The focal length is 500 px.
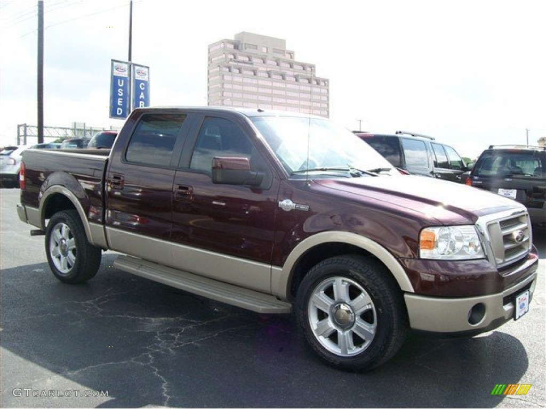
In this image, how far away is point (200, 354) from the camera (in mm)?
3834

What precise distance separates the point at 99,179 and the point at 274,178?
7.34 ft

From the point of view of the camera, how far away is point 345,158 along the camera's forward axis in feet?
14.7

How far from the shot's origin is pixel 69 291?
5508 millimetres

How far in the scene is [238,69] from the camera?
217 inches

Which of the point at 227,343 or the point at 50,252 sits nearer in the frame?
the point at 227,343

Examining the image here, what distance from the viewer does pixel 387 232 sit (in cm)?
333

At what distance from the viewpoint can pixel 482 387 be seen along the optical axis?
3.33m

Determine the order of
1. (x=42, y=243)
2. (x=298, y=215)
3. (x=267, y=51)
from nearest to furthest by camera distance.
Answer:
1. (x=298, y=215)
2. (x=267, y=51)
3. (x=42, y=243)

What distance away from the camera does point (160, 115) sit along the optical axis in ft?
16.4

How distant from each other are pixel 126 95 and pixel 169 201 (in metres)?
16.6

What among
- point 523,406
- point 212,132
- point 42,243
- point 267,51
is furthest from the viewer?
point 42,243

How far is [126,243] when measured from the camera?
5000 millimetres

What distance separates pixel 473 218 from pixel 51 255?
15.4 ft

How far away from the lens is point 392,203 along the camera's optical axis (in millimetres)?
3432

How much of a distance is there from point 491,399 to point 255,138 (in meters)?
2.52

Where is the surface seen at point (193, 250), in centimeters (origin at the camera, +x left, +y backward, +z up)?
(69, -438, -40)

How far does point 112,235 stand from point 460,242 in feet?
11.2

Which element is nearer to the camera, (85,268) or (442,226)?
(442,226)

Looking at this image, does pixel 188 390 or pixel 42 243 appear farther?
pixel 42 243

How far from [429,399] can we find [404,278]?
0.76 meters

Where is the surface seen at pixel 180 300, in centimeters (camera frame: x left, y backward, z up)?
(96, -525, -100)

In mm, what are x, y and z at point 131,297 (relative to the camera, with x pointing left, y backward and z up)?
(1490, -5309, -985)
